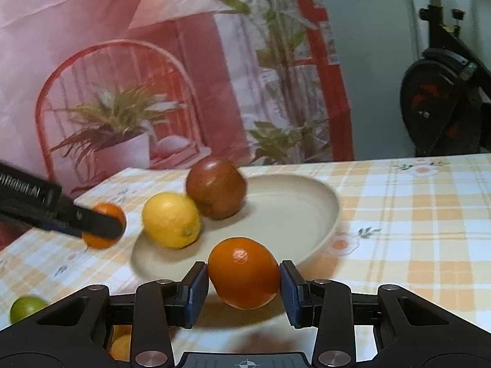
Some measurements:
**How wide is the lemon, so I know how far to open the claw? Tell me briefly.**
roughly 58 mm

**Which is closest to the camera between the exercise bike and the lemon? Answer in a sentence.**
The lemon is closer.

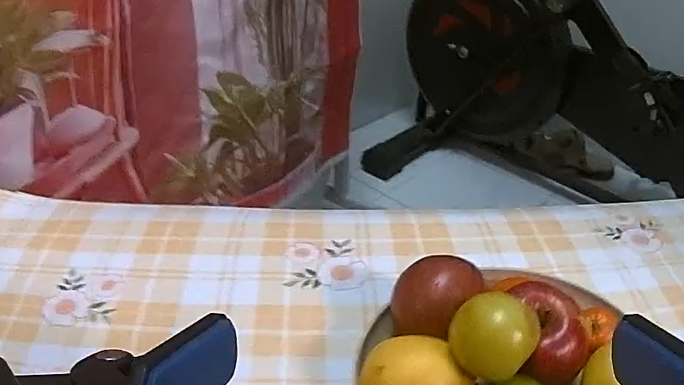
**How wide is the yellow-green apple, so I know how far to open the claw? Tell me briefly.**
roughly 44 mm

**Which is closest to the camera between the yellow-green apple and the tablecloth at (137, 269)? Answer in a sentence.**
The yellow-green apple is closer.

